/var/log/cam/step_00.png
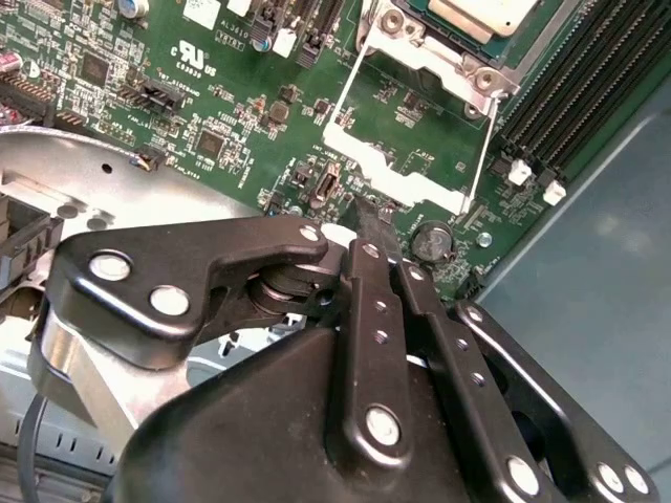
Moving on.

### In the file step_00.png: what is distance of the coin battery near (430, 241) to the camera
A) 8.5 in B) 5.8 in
A) 8.5 in

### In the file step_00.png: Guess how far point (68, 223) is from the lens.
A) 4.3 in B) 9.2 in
B) 9.2 in

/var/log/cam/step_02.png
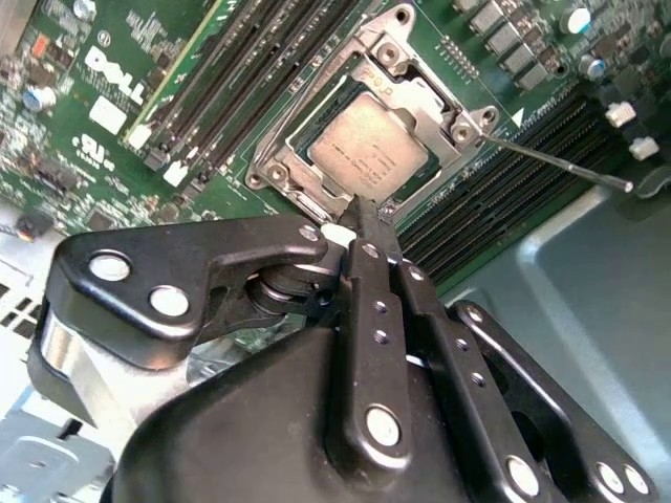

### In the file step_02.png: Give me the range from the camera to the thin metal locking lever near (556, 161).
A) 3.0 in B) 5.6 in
B) 5.6 in

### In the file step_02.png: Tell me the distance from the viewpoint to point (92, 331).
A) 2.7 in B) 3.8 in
A) 2.7 in

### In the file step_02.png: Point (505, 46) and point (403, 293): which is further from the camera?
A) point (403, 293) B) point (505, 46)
B) point (505, 46)

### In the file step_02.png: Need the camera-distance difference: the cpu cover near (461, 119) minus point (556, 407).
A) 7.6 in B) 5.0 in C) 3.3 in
C) 3.3 in

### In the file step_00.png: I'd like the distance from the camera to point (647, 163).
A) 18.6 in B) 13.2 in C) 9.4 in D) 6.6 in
D) 6.6 in

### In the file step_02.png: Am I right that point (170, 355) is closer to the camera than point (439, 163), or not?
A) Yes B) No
A) Yes

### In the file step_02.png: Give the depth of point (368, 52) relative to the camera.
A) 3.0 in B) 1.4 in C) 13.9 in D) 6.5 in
D) 6.5 in

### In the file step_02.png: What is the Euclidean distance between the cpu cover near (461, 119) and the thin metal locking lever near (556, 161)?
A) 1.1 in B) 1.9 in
B) 1.9 in

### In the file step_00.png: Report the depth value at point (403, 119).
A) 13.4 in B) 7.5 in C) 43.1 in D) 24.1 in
B) 7.5 in

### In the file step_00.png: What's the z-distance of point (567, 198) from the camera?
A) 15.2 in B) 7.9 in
B) 7.9 in

